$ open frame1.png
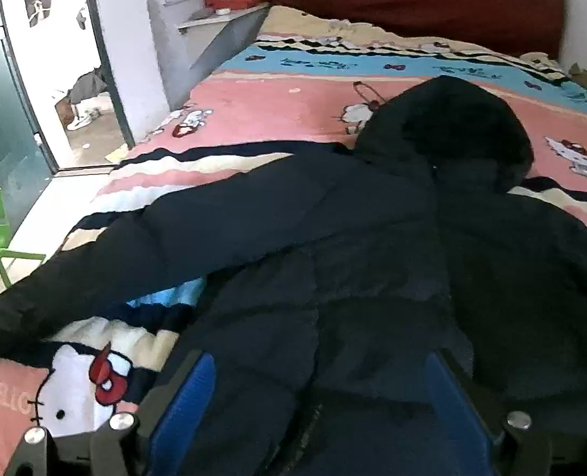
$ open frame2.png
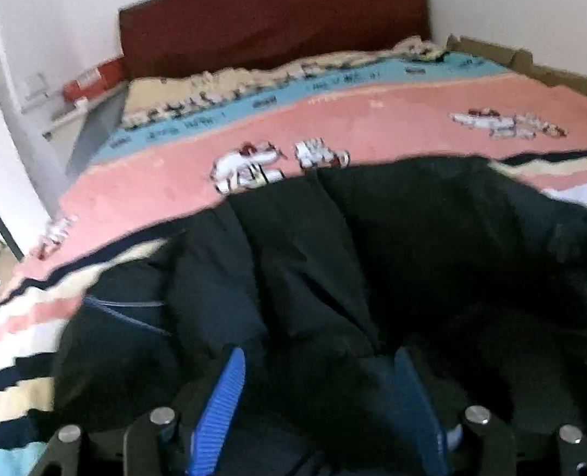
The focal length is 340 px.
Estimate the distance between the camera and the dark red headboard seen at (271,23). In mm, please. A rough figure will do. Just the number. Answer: 1282
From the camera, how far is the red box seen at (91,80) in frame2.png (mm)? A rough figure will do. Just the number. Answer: 1137
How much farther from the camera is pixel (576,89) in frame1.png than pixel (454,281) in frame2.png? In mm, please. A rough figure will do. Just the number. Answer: 712
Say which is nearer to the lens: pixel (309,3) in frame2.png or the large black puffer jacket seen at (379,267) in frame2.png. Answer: large black puffer jacket seen at (379,267) in frame2.png
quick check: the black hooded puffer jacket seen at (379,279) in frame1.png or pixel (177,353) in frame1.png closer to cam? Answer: pixel (177,353) in frame1.png
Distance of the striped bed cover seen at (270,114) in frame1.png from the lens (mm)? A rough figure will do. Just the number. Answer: 710
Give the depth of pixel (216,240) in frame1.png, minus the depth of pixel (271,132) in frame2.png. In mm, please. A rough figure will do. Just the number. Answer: -382
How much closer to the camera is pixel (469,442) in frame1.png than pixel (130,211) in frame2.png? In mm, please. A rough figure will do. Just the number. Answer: 473
